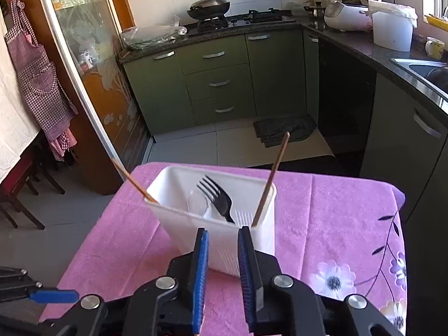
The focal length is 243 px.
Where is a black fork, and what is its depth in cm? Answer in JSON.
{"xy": [218, 200], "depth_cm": 29.3}
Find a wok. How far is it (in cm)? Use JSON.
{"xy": [208, 7], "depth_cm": 138.0}
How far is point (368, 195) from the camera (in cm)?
39.2
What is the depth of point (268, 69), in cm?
158.0
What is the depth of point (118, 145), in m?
1.435
